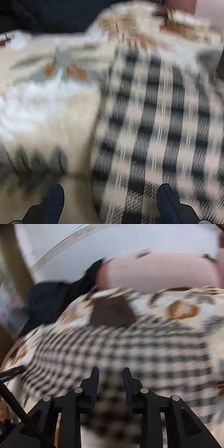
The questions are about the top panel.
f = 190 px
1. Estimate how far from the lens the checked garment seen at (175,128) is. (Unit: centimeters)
approx. 16.0 centimeters
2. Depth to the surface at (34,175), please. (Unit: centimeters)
approx. 15.5 centimeters
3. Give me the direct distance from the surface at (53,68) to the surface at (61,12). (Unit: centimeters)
approx. 14.4 centimeters
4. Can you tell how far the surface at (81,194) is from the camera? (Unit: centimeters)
approx. 14.7 centimeters
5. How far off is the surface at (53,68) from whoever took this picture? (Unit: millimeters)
approx. 255 millimeters
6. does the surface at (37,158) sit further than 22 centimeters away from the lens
nope
